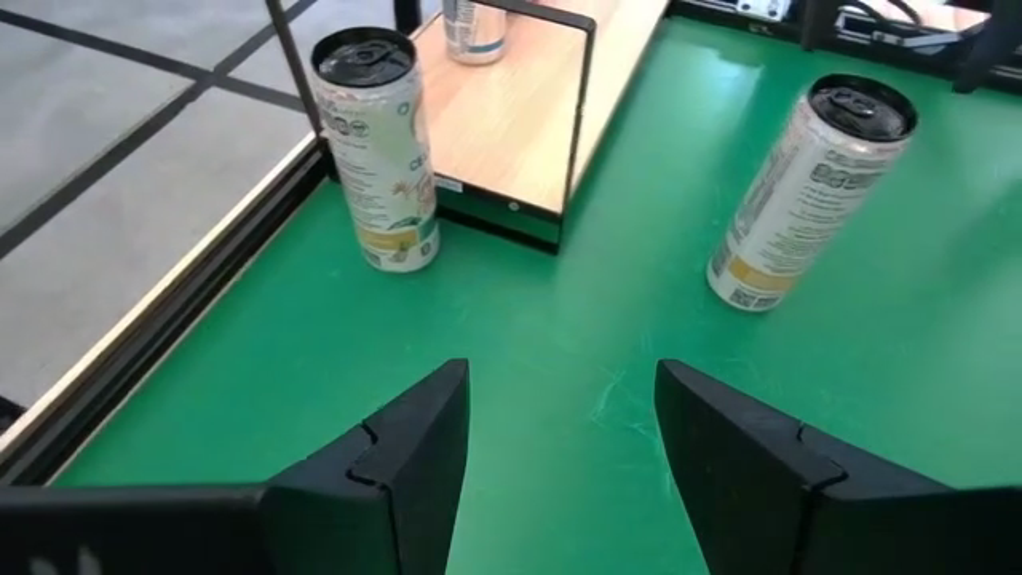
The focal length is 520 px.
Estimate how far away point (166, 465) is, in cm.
30.4
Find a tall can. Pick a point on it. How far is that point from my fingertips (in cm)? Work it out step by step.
Where the fingertips would meet: pixel (564, 383), depth ≈ 11.0 cm
Tall can: pixel (470, 42), depth ≈ 44.5 cm
Forward = object depth − fingertip depth = 44.5 − 11.0 = 33.5 cm
Right of the fingertips ≈ -5.0 cm
Down from the fingertips ≈ -23.5 cm
Total distance = √(forward² + right² + down²) = √(33.5² + (-5.0)² + (-23.5)²) = 41.2 cm
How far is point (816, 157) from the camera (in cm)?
26.9
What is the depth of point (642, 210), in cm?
44.0
